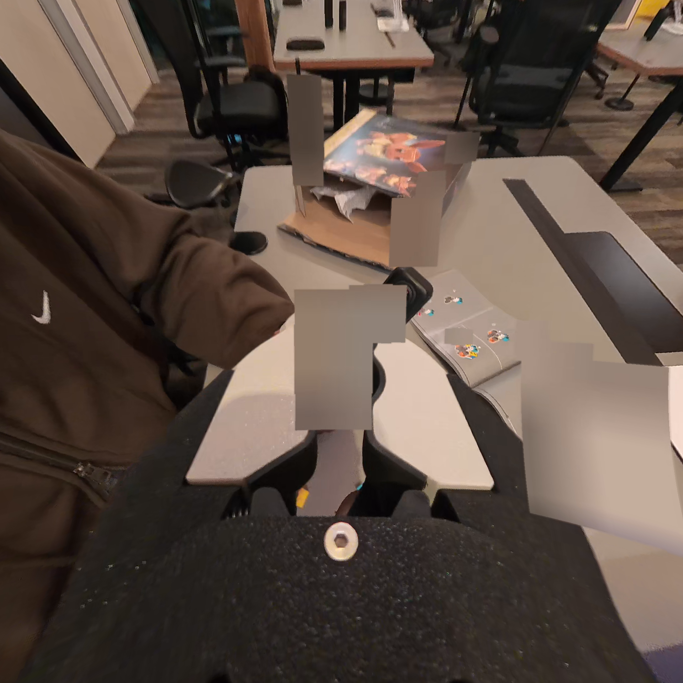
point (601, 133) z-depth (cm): 250.4
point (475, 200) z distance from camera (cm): 58.5
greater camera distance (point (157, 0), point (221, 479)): point (157, 0)
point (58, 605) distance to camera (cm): 21.5
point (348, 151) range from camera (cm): 53.2
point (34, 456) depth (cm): 20.8
